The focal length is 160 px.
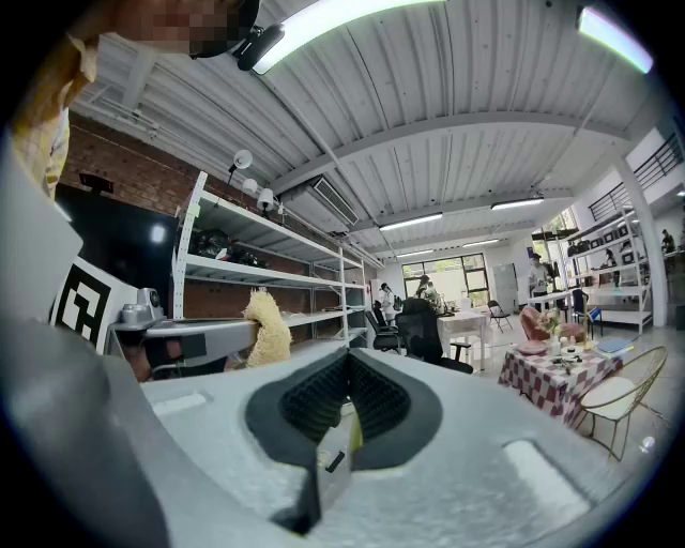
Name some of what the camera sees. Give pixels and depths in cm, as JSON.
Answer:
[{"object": "wall shelving", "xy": [268, 272], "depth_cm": 121.9}]

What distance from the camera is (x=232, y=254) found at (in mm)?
1071

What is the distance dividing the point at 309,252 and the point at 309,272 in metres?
0.646

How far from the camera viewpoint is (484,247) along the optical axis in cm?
474.4

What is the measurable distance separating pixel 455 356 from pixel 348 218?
2635mm

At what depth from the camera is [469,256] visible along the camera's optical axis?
504.3 centimetres

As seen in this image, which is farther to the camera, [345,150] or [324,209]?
[324,209]

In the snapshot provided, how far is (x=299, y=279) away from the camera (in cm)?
157.2

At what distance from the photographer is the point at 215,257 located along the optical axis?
36.45 inches

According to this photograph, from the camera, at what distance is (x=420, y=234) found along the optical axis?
4.655 meters

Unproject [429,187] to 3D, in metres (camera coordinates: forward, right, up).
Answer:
(2.512, 1.483, 1.440)

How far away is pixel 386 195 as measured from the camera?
2761 mm

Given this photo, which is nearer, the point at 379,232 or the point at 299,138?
the point at 299,138

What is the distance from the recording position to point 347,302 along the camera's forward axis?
349.3 centimetres

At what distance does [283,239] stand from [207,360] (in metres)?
1.699

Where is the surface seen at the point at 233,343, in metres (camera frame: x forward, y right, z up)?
(0.129, -0.108, -0.071)

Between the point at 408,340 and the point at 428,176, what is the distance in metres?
2.443
